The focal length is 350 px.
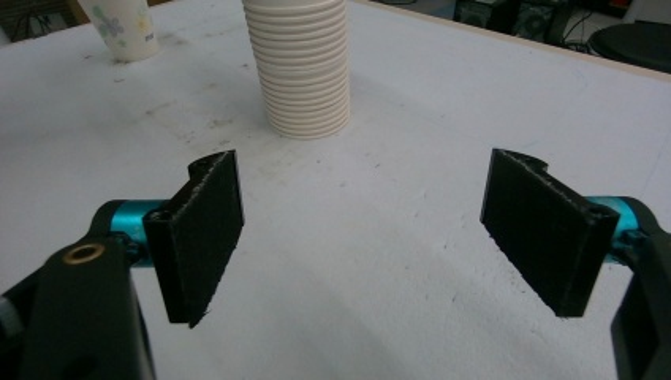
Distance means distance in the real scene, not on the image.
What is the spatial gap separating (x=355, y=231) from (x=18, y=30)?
88.66 inches

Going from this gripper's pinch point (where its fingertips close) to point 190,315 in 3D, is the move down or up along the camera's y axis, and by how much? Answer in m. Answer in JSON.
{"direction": "down", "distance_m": 0.022}

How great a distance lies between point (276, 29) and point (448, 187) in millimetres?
155

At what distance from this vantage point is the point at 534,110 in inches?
11.73

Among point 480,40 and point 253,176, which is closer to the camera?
point 253,176

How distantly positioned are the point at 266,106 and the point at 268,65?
0.042 m

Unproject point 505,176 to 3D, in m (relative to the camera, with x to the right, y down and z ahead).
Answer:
(0.049, -0.004, 0.098)

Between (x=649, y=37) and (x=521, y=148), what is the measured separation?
100.2cm

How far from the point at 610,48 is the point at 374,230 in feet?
3.368

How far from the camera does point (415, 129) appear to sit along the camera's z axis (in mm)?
285

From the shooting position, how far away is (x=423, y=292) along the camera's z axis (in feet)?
0.590

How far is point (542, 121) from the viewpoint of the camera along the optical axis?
0.286m

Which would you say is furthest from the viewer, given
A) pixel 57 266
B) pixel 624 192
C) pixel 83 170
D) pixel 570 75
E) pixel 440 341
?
pixel 570 75

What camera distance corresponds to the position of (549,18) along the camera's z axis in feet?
4.676

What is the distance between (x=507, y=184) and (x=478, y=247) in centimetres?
11.2

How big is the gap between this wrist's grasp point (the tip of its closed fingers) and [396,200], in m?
0.120

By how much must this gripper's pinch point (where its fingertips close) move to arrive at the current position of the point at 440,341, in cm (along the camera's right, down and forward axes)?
(4.1, 6.5, 4.9)

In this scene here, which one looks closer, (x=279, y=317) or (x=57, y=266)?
(x=57, y=266)

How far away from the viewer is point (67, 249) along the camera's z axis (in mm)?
69

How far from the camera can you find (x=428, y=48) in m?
0.399

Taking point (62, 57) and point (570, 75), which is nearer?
point (570, 75)

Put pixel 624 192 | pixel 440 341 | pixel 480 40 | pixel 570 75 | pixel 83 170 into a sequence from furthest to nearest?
pixel 480 40
pixel 570 75
pixel 83 170
pixel 624 192
pixel 440 341

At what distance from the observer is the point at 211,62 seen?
15.58 inches

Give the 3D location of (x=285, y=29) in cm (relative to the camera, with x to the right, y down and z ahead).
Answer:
(-3.2, -10.3, 22.1)

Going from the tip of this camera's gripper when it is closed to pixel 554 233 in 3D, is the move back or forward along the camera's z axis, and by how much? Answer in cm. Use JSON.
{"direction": "back", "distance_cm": 3.4}

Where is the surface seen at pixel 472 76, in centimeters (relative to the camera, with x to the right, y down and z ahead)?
(13.8, -11.3, 34.5)

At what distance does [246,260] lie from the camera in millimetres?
199
